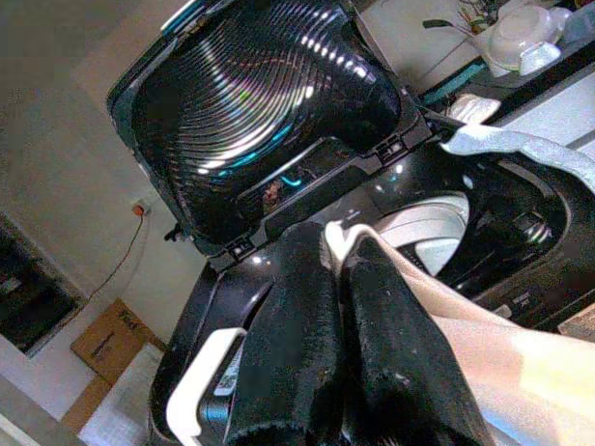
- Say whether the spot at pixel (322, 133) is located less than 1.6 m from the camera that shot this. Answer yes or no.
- yes
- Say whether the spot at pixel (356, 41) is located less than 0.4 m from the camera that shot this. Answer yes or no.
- no
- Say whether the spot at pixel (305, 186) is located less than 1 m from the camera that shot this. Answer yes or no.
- yes
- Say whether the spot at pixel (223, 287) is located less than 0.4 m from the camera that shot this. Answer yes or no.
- no
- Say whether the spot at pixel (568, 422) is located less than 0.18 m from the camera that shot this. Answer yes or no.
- yes
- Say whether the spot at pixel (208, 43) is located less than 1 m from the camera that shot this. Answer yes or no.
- yes
